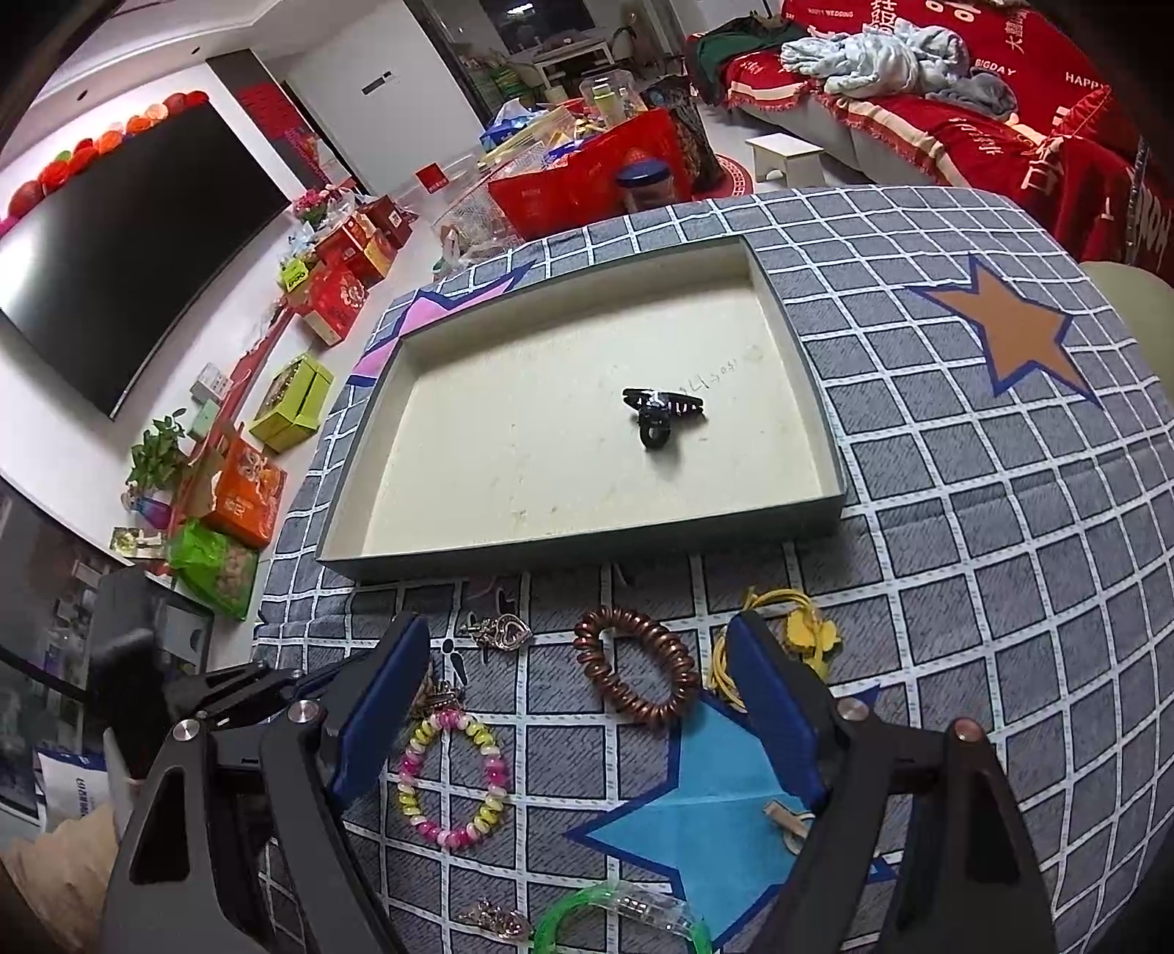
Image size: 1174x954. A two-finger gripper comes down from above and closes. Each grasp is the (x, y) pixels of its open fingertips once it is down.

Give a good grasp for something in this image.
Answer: [[611, 434], [725, 397]]

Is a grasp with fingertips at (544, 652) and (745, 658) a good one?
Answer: Yes

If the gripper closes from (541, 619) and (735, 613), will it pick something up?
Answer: No

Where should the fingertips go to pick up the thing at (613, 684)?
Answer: [[585, 706], [694, 616]]

